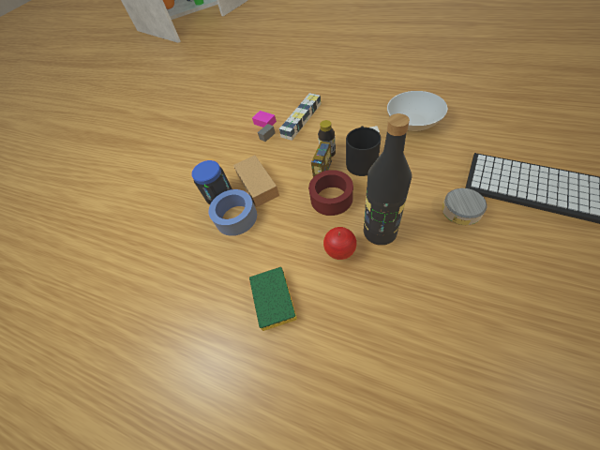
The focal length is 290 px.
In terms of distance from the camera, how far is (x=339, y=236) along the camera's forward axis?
602mm

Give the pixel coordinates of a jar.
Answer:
(210, 180)

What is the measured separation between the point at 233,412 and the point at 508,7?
1.663m

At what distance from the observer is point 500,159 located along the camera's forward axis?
72.0 centimetres

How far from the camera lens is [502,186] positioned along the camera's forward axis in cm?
67.6

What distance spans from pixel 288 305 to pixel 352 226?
243 millimetres

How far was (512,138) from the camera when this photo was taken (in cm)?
77.7

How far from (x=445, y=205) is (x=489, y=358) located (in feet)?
1.024

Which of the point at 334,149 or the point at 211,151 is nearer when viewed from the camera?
the point at 334,149

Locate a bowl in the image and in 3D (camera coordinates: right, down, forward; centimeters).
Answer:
(418, 109), at (35.8, -34.9, 88.0)

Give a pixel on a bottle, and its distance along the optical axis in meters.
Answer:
(388, 186), 0.496 meters

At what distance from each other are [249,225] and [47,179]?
75.2 centimetres

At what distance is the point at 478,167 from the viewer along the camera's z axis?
71.6cm

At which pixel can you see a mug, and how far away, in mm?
[362,157], 719 mm

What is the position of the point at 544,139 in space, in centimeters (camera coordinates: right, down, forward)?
(63.7, -22.4, 76.0)

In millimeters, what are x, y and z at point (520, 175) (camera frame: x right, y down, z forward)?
(519, -116, 685)

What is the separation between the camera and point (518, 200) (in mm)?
653

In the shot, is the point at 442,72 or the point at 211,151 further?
the point at 442,72

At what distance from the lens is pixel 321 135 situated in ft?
2.544

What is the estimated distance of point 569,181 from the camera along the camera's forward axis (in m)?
0.659

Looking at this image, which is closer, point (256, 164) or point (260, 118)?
point (256, 164)
